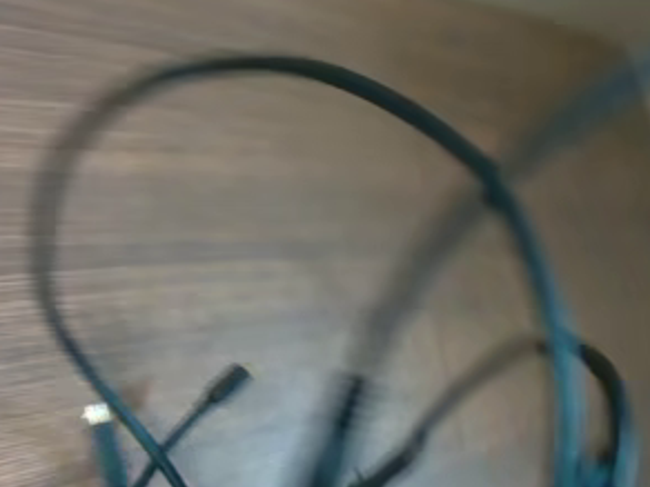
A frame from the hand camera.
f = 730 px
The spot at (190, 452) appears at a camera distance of 37.2cm.
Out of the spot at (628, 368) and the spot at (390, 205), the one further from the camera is the spot at (628, 368).
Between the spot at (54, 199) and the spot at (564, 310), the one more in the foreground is the spot at (54, 199).
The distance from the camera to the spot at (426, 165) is 55.7cm.
